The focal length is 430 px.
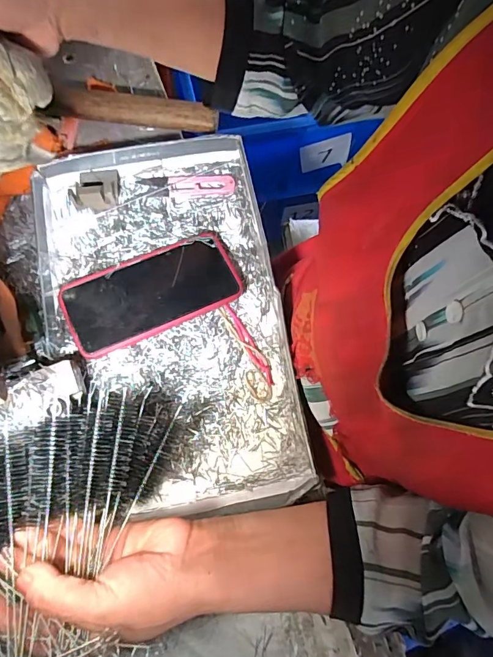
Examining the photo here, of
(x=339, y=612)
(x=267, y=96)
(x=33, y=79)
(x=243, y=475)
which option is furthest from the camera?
(x=243, y=475)

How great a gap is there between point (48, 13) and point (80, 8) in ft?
0.066

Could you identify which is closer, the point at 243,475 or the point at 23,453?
the point at 23,453

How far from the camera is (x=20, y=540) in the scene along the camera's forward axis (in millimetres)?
279

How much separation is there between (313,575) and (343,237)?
227 mm

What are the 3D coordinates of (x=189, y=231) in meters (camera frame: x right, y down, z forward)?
(-0.059, -0.100, 0.439)

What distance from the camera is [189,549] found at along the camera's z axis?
0.271 m

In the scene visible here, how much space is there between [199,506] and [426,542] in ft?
0.614

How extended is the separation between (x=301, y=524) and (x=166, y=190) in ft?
1.121

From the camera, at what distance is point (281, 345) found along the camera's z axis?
41.3 centimetres

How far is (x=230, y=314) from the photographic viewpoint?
0.418 meters

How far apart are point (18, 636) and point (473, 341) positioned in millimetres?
321

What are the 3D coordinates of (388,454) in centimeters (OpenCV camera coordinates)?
(10.8, 9.7, 32.6)

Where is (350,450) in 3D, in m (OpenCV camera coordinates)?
(0.092, 0.108, 0.377)

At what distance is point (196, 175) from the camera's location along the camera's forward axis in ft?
1.492

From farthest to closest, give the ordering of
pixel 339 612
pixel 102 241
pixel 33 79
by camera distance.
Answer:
pixel 102 241 > pixel 339 612 > pixel 33 79

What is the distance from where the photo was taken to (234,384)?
40.5 cm

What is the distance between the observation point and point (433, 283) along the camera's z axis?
0.849 ft

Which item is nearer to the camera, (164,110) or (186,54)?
(186,54)

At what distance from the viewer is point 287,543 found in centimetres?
28.8

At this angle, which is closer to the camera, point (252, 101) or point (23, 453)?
point (23, 453)

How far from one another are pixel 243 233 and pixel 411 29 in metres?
0.231

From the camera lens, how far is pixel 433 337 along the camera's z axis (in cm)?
26.4
